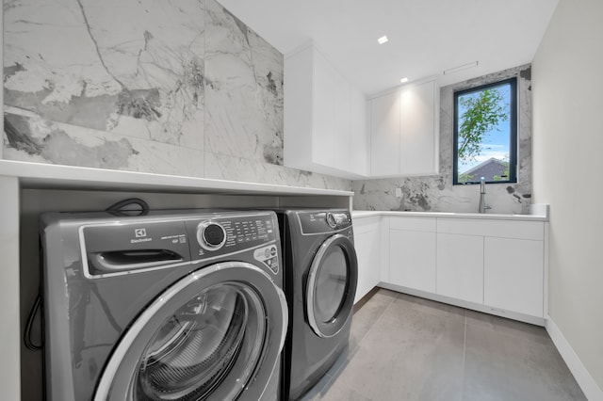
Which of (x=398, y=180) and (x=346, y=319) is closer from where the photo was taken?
(x=346, y=319)

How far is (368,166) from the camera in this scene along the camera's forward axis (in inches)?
116

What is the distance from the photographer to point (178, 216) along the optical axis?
61cm

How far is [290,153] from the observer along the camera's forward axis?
214 cm

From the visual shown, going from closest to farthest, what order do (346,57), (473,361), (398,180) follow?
(473,361)
(346,57)
(398,180)

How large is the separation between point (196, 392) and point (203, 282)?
0.41 m

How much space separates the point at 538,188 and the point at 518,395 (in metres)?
1.67

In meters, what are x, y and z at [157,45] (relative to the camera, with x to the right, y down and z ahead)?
(-0.85, -0.92, 1.33)

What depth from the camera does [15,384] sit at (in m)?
0.39

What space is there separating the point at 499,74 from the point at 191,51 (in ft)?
9.98

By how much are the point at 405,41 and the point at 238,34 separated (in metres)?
1.42

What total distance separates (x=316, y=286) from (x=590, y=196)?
1.44 meters

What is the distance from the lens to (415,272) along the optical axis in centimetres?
222

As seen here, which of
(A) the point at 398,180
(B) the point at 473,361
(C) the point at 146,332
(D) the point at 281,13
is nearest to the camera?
(C) the point at 146,332

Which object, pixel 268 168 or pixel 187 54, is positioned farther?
pixel 268 168

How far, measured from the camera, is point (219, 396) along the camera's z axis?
0.72 metres

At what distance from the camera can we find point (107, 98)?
1.14m

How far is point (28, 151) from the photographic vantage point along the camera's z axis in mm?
944

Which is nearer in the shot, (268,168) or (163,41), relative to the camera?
(163,41)

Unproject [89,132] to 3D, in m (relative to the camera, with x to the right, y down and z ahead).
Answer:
(-1.02, -0.33, 1.08)

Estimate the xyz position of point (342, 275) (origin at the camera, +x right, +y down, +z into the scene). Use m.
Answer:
(0.25, 0.46, 1.37)

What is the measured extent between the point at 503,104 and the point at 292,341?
3.15 meters

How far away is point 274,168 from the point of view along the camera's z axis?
2.08 meters
